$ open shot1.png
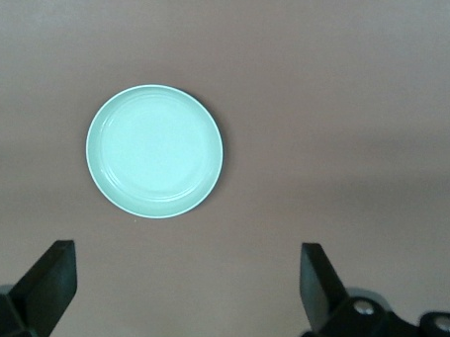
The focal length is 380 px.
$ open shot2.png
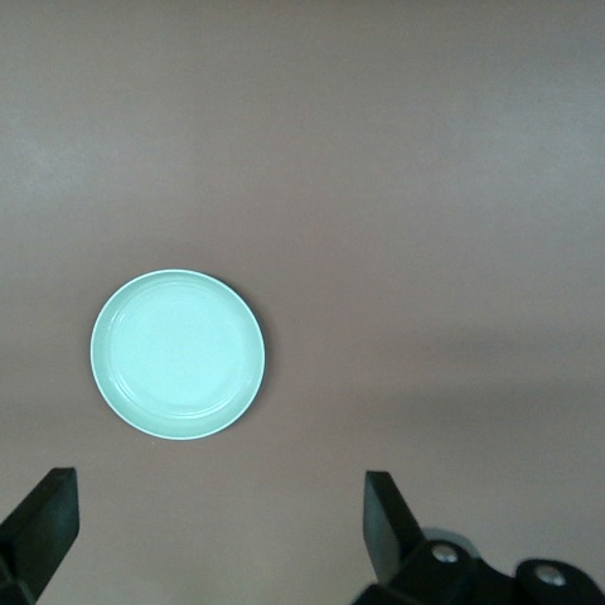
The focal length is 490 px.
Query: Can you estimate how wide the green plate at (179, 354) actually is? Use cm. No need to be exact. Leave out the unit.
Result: 20
